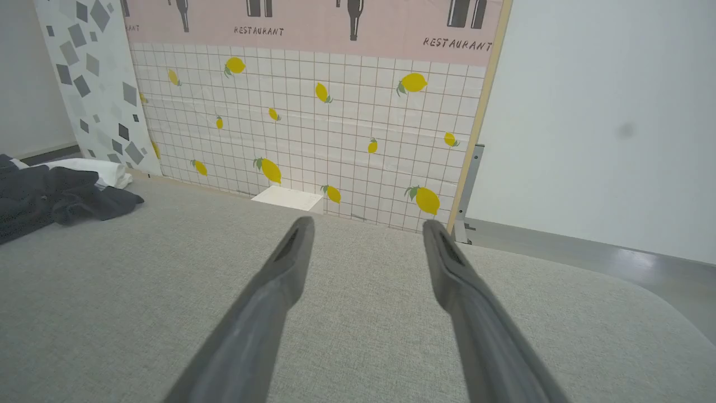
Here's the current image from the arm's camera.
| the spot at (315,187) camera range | 1.014 m |
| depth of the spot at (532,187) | 0.942 m |
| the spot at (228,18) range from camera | 0.843 m |
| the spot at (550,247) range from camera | 1.013 m |
